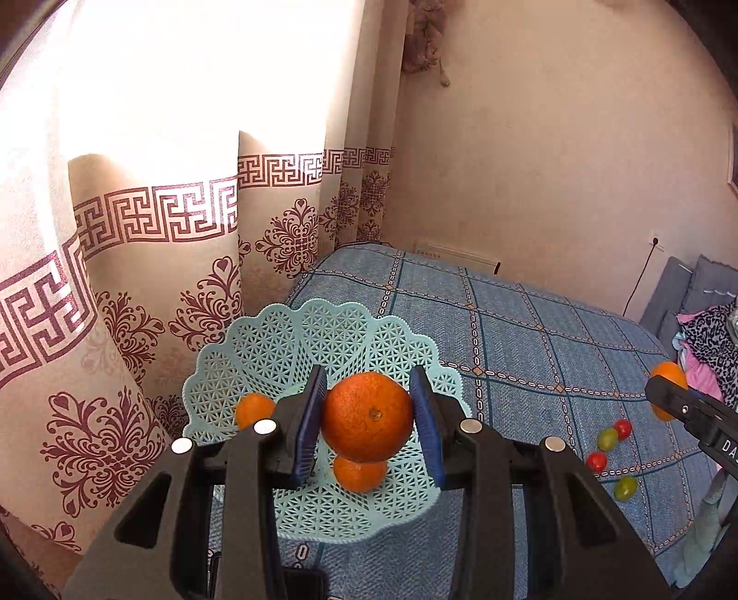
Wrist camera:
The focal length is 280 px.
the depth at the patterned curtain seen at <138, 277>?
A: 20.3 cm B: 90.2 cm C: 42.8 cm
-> A
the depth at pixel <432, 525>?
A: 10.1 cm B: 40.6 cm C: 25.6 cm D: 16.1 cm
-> D
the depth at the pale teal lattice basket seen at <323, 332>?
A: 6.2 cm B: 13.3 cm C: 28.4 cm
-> C
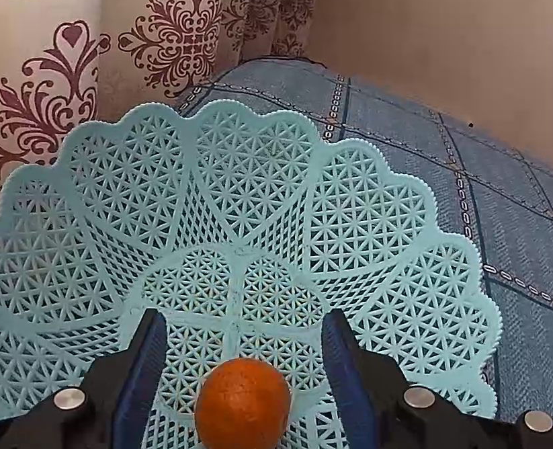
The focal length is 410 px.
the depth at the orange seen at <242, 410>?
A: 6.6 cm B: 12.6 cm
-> B
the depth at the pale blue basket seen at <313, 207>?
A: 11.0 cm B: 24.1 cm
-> B
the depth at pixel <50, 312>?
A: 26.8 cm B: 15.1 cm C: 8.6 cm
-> B
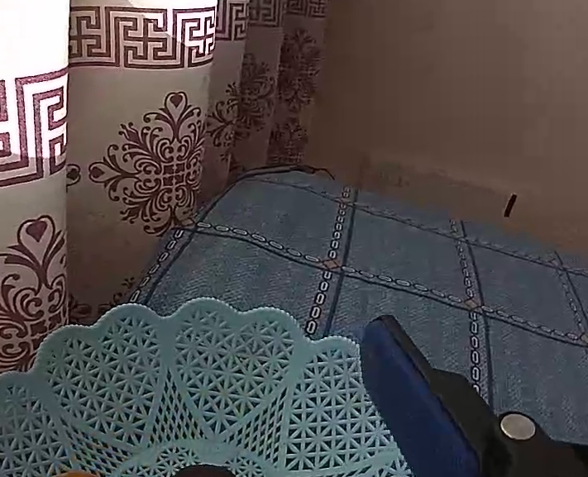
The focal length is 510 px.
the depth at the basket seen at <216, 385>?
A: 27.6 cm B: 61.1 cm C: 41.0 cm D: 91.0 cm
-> A
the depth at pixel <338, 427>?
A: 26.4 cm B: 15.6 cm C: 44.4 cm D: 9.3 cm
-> A
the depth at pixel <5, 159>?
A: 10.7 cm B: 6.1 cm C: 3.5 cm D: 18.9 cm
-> D
